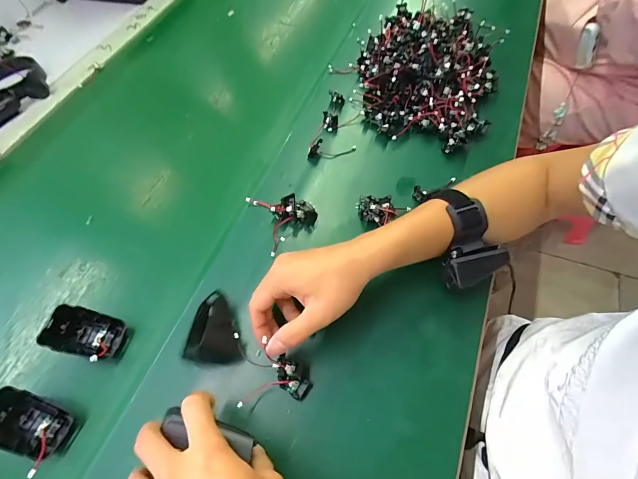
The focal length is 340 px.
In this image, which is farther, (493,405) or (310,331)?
(493,405)

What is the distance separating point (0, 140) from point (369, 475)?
0.701 meters

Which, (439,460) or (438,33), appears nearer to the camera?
(439,460)

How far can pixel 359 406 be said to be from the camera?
1.091ft

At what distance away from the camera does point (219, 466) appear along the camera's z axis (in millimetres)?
221

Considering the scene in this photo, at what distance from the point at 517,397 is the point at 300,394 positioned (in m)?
0.227

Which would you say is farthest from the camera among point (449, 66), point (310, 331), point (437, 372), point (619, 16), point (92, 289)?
point (619, 16)

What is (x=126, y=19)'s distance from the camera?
0.720 meters

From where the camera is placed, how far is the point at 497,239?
37.3 centimetres

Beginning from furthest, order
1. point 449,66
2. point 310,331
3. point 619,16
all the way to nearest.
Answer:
point 619,16 > point 449,66 > point 310,331

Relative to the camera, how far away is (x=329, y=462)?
1.038 ft

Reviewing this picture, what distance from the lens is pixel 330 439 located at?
32.4cm

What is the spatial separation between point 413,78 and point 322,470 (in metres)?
0.476

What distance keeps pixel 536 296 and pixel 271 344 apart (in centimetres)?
114.1

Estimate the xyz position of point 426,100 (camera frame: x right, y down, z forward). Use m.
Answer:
(0.147, -0.189, 0.470)

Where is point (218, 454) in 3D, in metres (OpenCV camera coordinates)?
(-0.066, 0.142, 0.228)

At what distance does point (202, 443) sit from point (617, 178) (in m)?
0.359

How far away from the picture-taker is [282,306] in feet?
1.159

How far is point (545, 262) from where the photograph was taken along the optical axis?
1.139 m

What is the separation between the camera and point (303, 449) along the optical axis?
31.9cm

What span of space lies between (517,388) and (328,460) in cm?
21.1

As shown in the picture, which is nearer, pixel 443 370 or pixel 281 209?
pixel 443 370

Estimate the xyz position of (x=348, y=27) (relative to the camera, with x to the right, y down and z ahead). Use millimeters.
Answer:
(69, -506, 823)
